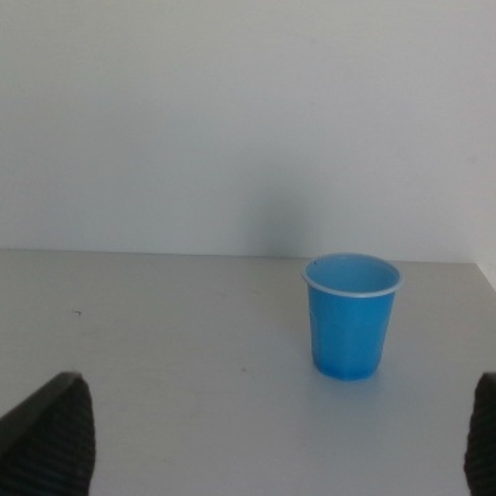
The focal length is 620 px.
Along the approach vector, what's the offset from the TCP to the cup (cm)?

28.5 cm

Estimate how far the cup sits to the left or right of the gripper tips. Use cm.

6.0 cm to the right

